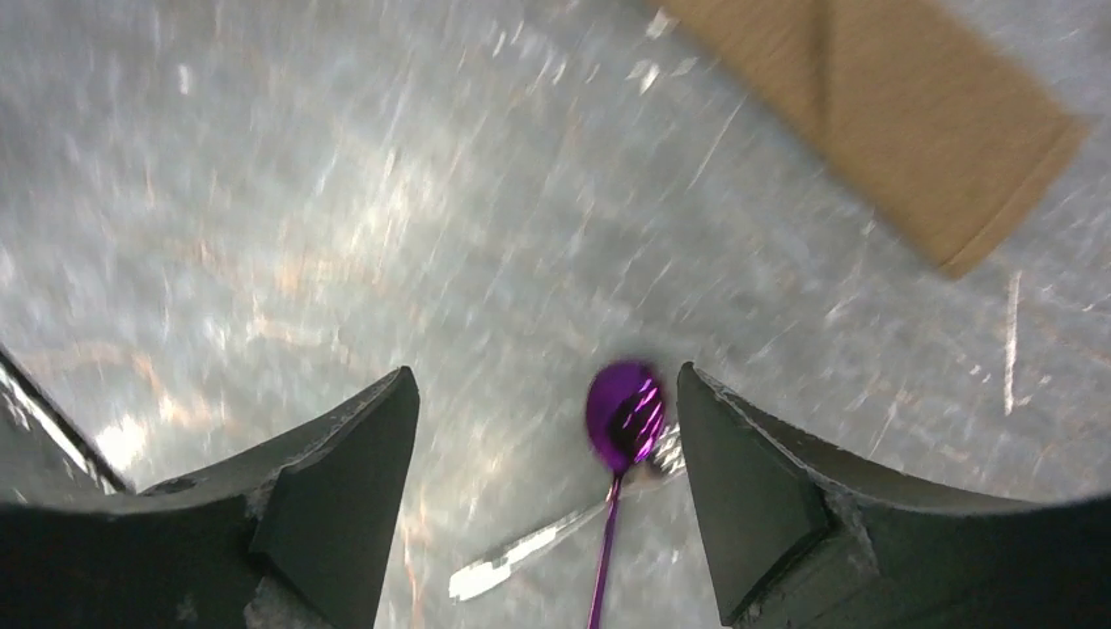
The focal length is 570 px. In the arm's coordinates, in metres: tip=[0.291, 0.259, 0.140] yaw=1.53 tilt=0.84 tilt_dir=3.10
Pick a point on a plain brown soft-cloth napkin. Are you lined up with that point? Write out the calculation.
Plain brown soft-cloth napkin: pixel (936, 125)
Where the gripper would land, going straight down: (550, 338)
Gap right in the picture ≈ 0.163 m
Gap up in the picture ≈ 0.094 m
Picture right, in the arm's axes = (cos(yaw), sin(yaw)) = (cos(1.53), sin(1.53)) = (0.041, 0.999)
Picture up, in the arm's axes = (-sin(yaw), cos(yaw)) = (-0.999, 0.041)
Move = gap right · picture right + gap up · picture up = 0.163 · (0.041, 0.999) + 0.094 · (-0.999, 0.041) = (-0.087, 0.167) m
New position = tip + move = (0.291, 0.259) + (-0.087, 0.167) = (0.204, 0.426) m
Distance to move = √((-0.087)² + 0.167²) = 0.188 m
Lined up (within 0.02 m)? 0.188 ≥ 0.02, so no
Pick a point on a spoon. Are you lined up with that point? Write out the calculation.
Spoon: pixel (626, 389)
Where the gripper would land, going straight down: (550, 338)
Gap right in the picture ≈ 0.035 m
Gap up in the picture ≈ -0.023 m
Picture right, in the arm's axes = (cos(yaw), sin(yaw)) = (cos(1.53), sin(1.53)) = (0.041, 0.999)
Picture up, in the arm's axes = (-sin(yaw), cos(yaw)) = (-0.999, 0.041)
Move = gap right · picture right + gap up · picture up = 0.035 · (0.041, 0.999) + (-0.023) · (-0.999, 0.041) = (0.024, 0.034) m
New position = tip + move = (0.291, 0.259) + (0.024, 0.034) = (0.315, 0.293) m
Distance to move = √(0.024² + 0.034²) = 0.042 m
Lined up (within 0.02 m)? 0.042 ≥ 0.02, so no
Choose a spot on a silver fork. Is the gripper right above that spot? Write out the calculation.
Silver fork: pixel (491, 569)
Where the gripper would land, going straight down: (550, 338)
Gap right in the picture ≈ -0.031 m
Gap up in the picture ≈ -0.119 m
Picture right, in the arm's axes = (cos(yaw), sin(yaw)) = (cos(1.53), sin(1.53)) = (0.041, 0.999)
Picture up, in the arm's axes = (-sin(yaw), cos(yaw)) = (-0.999, 0.041)
Move = gap right · picture right + gap up · picture up = -0.031 · (0.041, 0.999) + (-0.119) · (-0.999, 0.041) = (0.118, -0.036) m
New position = tip + move = (0.291, 0.259) + (0.118, -0.036) = (0.409, 0.223) m
Distance to move = √(0.118² + (-0.036)²) = 0.123 m
Lined up (within 0.02 m)? 0.123 ≥ 0.02, so no
